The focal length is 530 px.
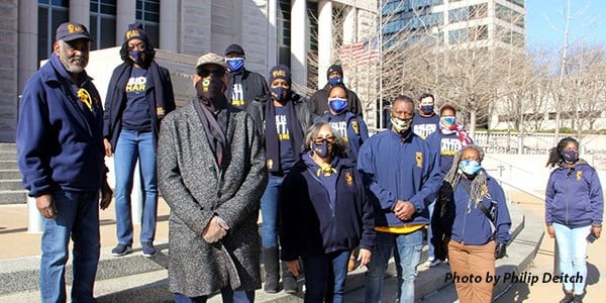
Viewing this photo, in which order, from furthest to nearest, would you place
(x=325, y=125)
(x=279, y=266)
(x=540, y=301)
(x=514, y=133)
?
(x=514, y=133) > (x=540, y=301) > (x=279, y=266) > (x=325, y=125)

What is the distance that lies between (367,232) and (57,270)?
2342mm

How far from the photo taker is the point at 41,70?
3652 millimetres

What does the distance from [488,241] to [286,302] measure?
206cm

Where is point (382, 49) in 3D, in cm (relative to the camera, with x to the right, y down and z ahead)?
(390, -499, 2609)

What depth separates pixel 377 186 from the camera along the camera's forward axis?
484 centimetres

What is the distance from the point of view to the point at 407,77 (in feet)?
98.9

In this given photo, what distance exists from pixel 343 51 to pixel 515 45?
13.2 metres

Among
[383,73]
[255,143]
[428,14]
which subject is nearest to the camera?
[255,143]

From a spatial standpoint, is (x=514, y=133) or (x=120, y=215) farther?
(x=514, y=133)

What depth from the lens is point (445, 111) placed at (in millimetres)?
7738

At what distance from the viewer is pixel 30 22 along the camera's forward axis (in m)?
20.4

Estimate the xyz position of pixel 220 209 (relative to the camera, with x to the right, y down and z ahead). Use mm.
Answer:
(-525, 371, 3385)

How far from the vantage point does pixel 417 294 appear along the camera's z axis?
6.34 meters

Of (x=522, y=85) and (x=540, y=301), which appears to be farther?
(x=522, y=85)

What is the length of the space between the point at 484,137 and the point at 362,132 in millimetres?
35687

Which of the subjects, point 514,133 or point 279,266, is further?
point 514,133

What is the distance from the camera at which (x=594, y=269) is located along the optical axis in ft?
28.8

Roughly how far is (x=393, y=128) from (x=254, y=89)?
1.54m

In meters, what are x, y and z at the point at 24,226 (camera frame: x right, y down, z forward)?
(-3.63, 0.98, 6.92)

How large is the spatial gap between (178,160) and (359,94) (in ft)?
74.6

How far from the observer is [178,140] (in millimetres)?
3516

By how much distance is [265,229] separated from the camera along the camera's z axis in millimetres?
5066
